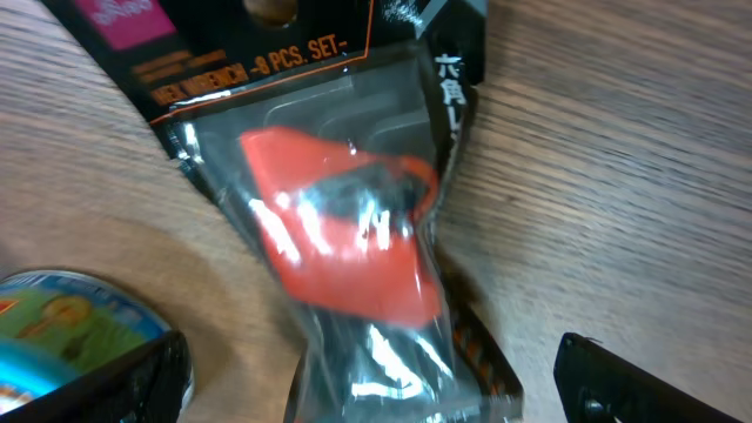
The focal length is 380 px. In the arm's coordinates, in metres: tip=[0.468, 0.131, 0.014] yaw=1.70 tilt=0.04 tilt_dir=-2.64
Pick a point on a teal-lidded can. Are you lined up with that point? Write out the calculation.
Teal-lidded can: pixel (74, 322)
Where the gripper would land: (371, 350)
Offset right in the picture ≈ -0.081 m
Offset up in the picture ≈ 0.000 m
Picture right, in the arm's axes = (cos(yaw), sin(yaw)) = (cos(1.70), sin(1.70)) = (-0.129, 0.992)
Picture up, in the arm's axes = (-sin(yaw), cos(yaw)) = (-0.992, -0.129)
Move = offset right × picture right + offset up × picture up = -0.081 × (-0.129, 0.992) + 0.000 × (-0.992, -0.129) = (0.010, -0.080) m
Target = tip + move = (0.468, 0.131) + (0.010, -0.080) = (0.478, 0.051) m
Length of the move = √(0.010² + (-0.080)²) = 0.081 m
Lined up (within 0.02 m)? 0.081 ≥ 0.02, so no
